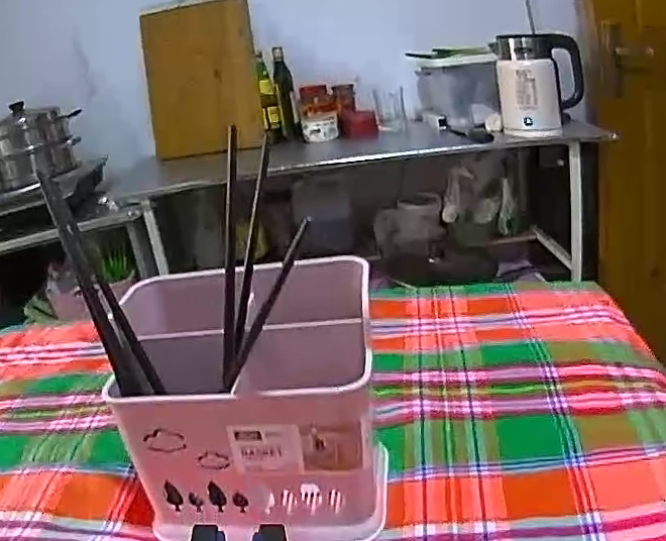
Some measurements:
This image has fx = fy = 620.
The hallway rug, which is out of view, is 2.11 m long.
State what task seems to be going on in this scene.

Sorting chopsticks into a holder

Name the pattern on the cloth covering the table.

Multicoloured plaid

Does the wooden cutting board @ <202, 76> appear closer to the camera than the checked tablecloth @ <540, 520> in this picture?

no

closer one? the spot at <393, 341> / the metal counter @ <338, 161>

spot at <393, 341>

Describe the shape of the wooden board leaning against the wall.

The wooden board is a flat rectangle.

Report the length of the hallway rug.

The hallway rug is 2.11 m long.

What is the true 3D distance from the pink utensil holder @ <267, 439> to the metal counter @ <338, 161> in feet? Roughly is fine.

4

